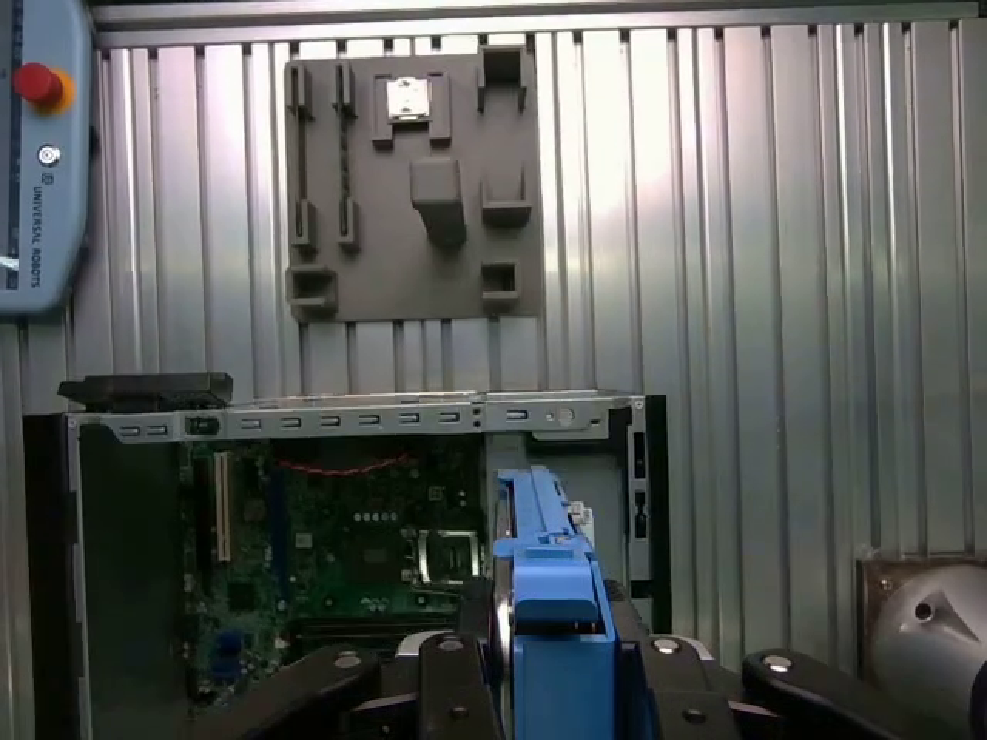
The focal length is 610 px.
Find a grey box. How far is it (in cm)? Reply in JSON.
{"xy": [375, 204], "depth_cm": 50.4}
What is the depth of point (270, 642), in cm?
49.3
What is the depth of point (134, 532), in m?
0.411
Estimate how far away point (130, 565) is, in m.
0.405
